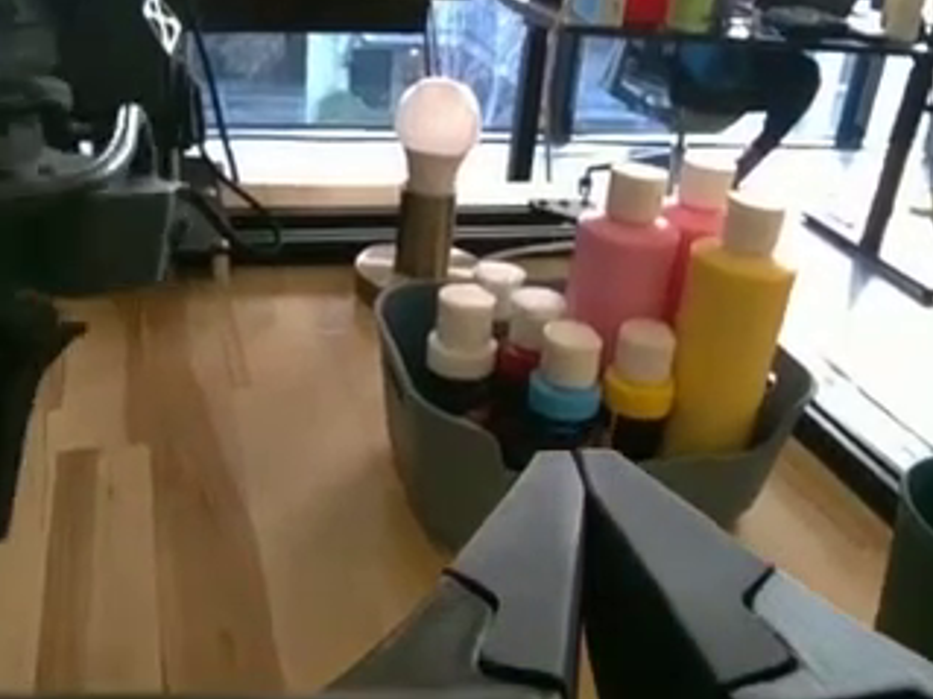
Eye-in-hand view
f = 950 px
Prompt: Splitting the photo down the middle, which half would be safe to throw away if the tall pink bottle at [621, 247] is needed, left or right?
Response: Left

Prompt: If the robot turned its wrist camera as little as possible so that the small bottle at [641, 393] just slipped out of view, would it turn right or left?
Response: Left

Prompt: If I poke the small bottle at [641, 393] on its left side, will it slide toward the centre of the photo?
Response: No

